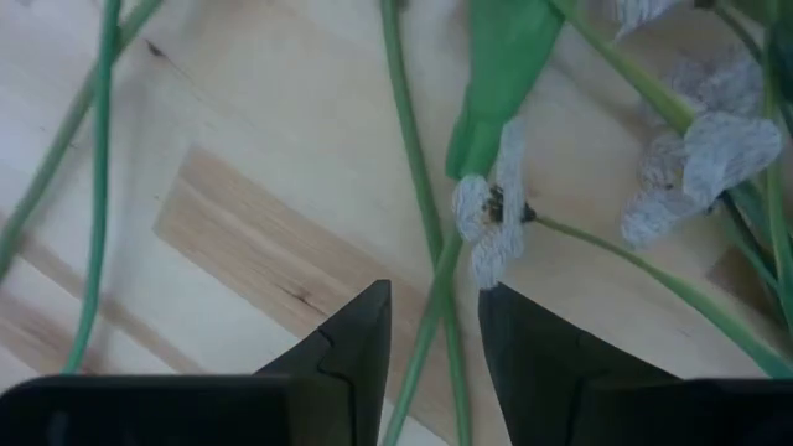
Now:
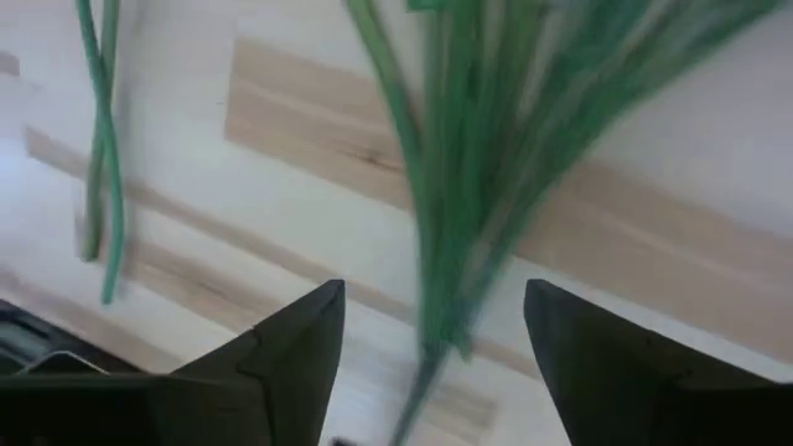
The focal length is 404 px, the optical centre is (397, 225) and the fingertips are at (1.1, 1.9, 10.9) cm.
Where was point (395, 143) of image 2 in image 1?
[328, 289]
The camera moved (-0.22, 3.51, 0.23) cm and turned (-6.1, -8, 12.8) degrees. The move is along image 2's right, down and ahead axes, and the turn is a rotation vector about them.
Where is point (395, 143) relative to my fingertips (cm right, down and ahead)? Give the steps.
Same point in image 1: (328, 289)
Lens distortion: small
Without the rotation = (328, 289) rotated by (6.1, 8, -12.8) degrees = (396, 252)
Parallax in y = 252 − 143 = 109 px
Pixels from centre = 252 − 225 = 27 px
Depth = (focal length × move down − pixels from centre × move ahead) / parallax = (404 × 3.51 − 27 × 0.23) / 109 = (1418.04 − 6.21) / 109 = 1411.83 / 109 = 13.0 cm
Right of the camera = (x − centre x) × depth / focal length = (395 − 397) × 13.0 / 404 = -0.1 cm
Down from the camera = (y − centre y) × depth / focal length = (143 − 225) × 13.0 / 404 = -2.6 cm
From the fingertips = (right, down, depth) − fingertips = (-0.1, -2.6, 13.0) − (1.1, 1.9, 10.9) = (-1.2, -4.5, 2.1) cm
Is that point where the fingertips would close? no
